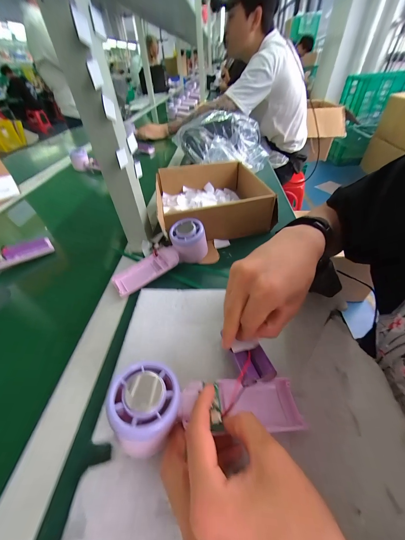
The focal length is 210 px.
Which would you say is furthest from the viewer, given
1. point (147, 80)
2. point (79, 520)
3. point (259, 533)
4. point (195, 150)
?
point (147, 80)

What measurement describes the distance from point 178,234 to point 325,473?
11.99 inches

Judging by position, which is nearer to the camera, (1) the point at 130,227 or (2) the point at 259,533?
(2) the point at 259,533

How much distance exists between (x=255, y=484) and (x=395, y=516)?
123mm

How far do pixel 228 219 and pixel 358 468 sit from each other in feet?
1.088

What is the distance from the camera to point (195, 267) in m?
0.356

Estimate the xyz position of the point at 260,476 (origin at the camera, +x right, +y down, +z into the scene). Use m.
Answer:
(0.034, 0.123, 0.125)

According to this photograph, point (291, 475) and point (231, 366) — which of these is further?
point (231, 366)

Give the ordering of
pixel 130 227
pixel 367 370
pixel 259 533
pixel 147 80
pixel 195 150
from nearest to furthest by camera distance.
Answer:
1. pixel 259 533
2. pixel 367 370
3. pixel 130 227
4. pixel 195 150
5. pixel 147 80

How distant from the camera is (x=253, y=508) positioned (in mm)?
113

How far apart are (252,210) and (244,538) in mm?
364

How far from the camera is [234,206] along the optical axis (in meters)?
0.356

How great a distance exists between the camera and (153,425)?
15.1 centimetres

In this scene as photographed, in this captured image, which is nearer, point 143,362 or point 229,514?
point 229,514

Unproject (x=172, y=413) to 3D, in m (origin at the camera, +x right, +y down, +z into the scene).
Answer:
(-0.023, 0.109, 0.159)

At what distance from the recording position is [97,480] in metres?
0.171

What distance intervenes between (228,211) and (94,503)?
1.206 ft

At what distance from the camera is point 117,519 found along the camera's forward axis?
15.7 cm

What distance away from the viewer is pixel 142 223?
0.385 m

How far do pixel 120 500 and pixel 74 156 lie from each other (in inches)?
32.77

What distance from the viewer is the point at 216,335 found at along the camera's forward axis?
254 millimetres

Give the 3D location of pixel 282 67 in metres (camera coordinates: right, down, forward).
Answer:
(0.342, -0.865, 0.894)

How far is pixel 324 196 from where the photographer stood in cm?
228.4
